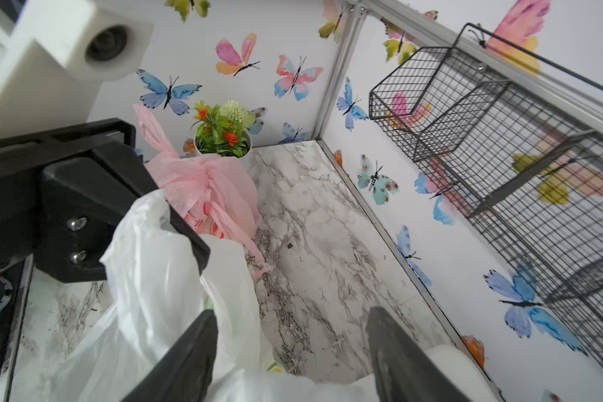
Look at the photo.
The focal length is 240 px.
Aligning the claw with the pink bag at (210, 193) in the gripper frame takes 5 inches left and 4 inches down.
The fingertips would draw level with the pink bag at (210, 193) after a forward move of 12 inches.
